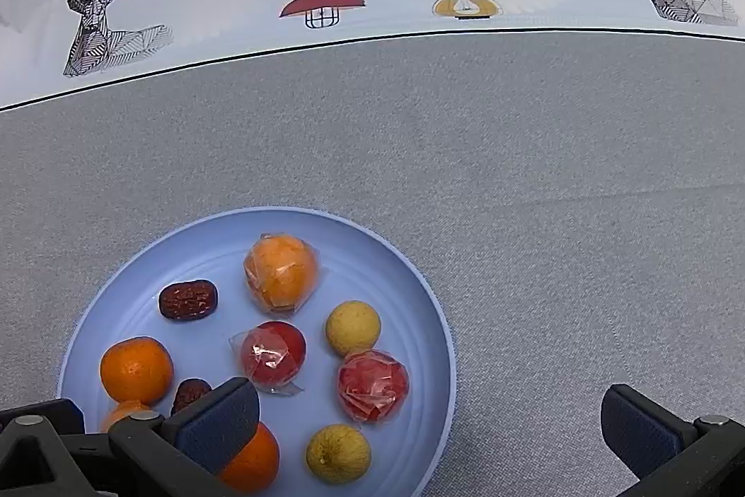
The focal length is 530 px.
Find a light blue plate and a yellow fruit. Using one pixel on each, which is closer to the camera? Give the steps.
Light blue plate: pixel (362, 267), depth: about 27.2 cm
Yellow fruit: pixel (354, 322), depth: about 24.3 cm
Comparison: 24.3 < 27.2
Closer: yellow fruit
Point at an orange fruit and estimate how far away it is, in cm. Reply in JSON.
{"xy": [138, 373], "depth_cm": 21.6}
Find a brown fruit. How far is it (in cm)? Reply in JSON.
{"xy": [181, 299], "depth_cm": 25.4}
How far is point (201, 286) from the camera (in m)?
0.260
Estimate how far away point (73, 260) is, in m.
0.289
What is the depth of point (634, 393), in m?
0.119
